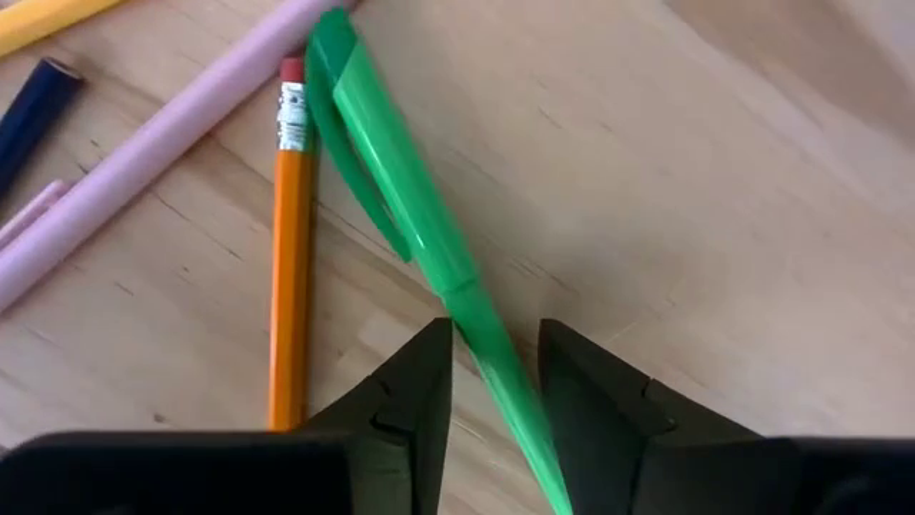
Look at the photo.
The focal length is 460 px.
**If the image were mirrored left to right before planning, on which side, right or left, would the orange pencil @ (293,155) appear?**
right

**To find the yellow pencil @ (26,30) in a copy of this photo rotated 180 degrees, should you look on the left or right?**
right

**Viewed upside down, would the yellow pencil @ (26,30) look higher in the photo than the orange pencil @ (293,155)?**
no

**Does hugging the right side of the frame give less or more clearance from the yellow pencil @ (26,30) than hugging the left side?**
more

**Sliding the camera sideways to centre the orange pencil @ (293,155), which way should it move, right or left?**
left

